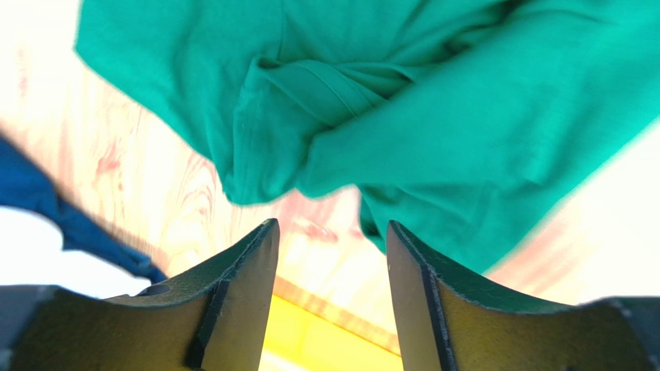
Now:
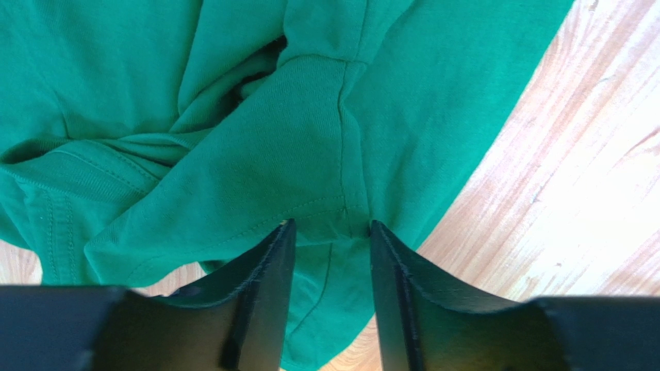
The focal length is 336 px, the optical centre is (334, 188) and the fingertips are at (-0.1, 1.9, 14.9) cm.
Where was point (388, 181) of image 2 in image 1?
[562, 137]
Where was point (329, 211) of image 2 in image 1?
[509, 157]
